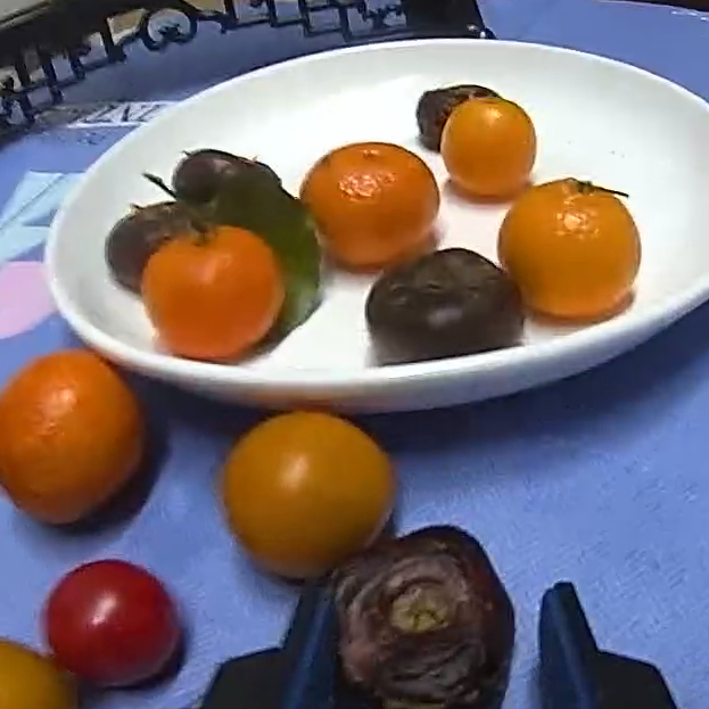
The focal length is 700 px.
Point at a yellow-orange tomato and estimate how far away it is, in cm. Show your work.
Position in the image: (308, 492)
Edge pixels: (233, 535), (377, 444)
Size in pixels = √((377 - 233)² + (535 - 444)²) = 170 px
Real size ≈ 3.6 cm
Distance from the camera = focal length · real size / size in pixels = 700 · 3.6 / 170 = 14.8 cm
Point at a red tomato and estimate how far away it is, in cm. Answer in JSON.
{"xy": [112, 623], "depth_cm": 12.9}
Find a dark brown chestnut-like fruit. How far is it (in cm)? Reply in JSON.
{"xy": [422, 651], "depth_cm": 11.7}
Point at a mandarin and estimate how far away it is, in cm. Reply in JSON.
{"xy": [64, 435], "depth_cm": 14.9}
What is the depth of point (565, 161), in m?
0.28
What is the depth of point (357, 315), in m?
0.21
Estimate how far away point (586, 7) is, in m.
0.46
